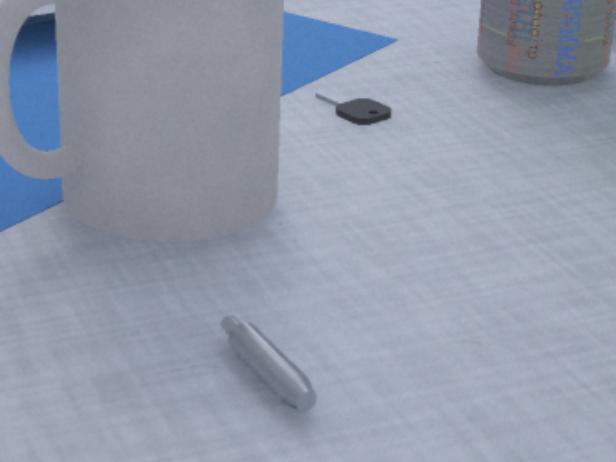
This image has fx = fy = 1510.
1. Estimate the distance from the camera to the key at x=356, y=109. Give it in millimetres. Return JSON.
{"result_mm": 651}
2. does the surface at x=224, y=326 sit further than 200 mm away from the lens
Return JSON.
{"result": true}
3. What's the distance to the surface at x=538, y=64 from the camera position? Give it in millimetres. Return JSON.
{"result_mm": 684}
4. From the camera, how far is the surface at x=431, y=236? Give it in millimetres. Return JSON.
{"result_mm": 550}
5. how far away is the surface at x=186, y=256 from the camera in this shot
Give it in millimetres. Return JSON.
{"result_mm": 529}
